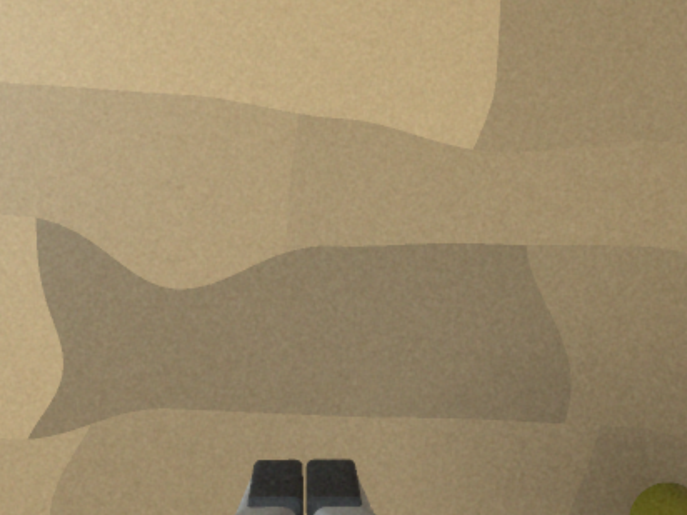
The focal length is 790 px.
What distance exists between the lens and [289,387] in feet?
0.78

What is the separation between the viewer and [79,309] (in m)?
0.23

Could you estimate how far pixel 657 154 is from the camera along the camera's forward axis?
0.24m

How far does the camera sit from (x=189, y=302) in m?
0.23

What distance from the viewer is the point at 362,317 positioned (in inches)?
9.33

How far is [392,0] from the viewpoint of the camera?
0.23 m

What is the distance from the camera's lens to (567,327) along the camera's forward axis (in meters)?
0.24

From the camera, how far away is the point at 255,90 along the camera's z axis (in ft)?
0.74

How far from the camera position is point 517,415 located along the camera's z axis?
9.58 inches
